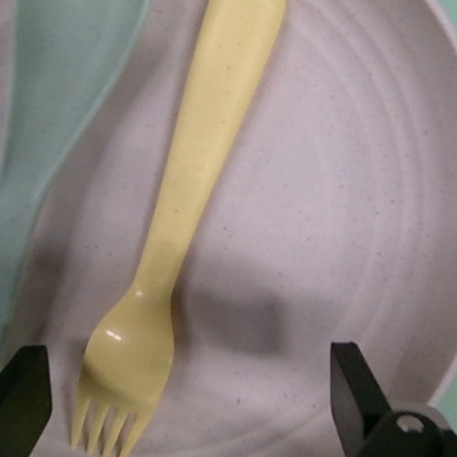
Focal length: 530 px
<question>In top-left-origin pixel coordinates, is the y of the spoon near (47, 100) minus the y of the fork near (184, 187) positive or negative?</question>
<answer>negative</answer>
<question>Would choosing the spoon near (47, 100) be an error if the request was for whichever of the spoon near (47, 100) and the fork near (184, 187) is further right in the image?</question>
<answer>yes</answer>
<question>In a list sorted by increasing x-coordinate, would an object exactly at the image centre come after or before the spoon near (47, 100)?</question>
<answer>after</answer>
